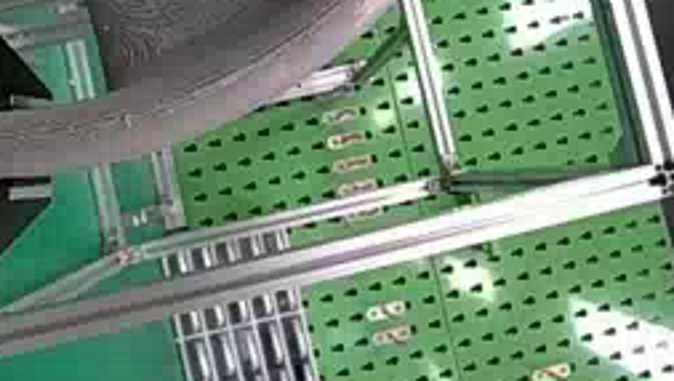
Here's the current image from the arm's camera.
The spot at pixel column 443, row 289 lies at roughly 120 centimetres from the camera.
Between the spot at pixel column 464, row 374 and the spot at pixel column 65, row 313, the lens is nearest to the spot at pixel column 65, row 313.
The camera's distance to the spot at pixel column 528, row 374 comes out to 123 centimetres.
